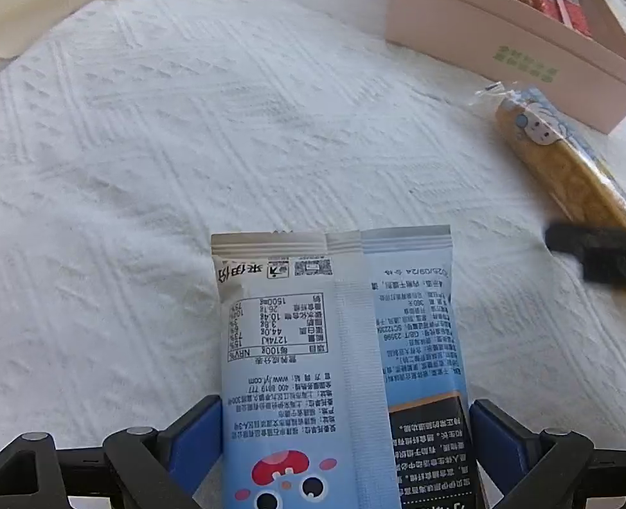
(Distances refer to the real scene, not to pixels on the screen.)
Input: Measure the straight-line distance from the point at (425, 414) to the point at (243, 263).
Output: 7.5 cm
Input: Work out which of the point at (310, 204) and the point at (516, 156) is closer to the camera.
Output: the point at (310, 204)
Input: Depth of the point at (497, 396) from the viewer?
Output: 20.1 cm
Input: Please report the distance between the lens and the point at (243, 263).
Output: 15.6 cm
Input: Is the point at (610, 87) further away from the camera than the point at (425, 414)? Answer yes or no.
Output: yes
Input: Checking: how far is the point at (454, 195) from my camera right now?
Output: 25.6 cm
